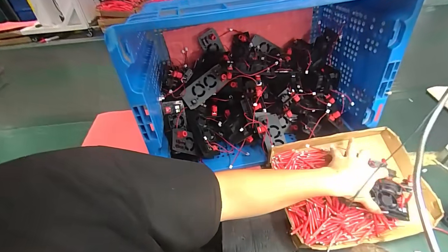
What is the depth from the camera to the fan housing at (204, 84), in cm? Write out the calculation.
Opposite edges: (183, 100), (223, 71)
Actual size across the view ≈ 13.4 cm
Size in pixels = sqrt((223 - 183)^2 + (100 - 71)^2) = 49 px
Focal length ≈ 240 px
Distance = focal length * actual size / size in pixels = 240 * 13.4 / 49 = 65.6 cm
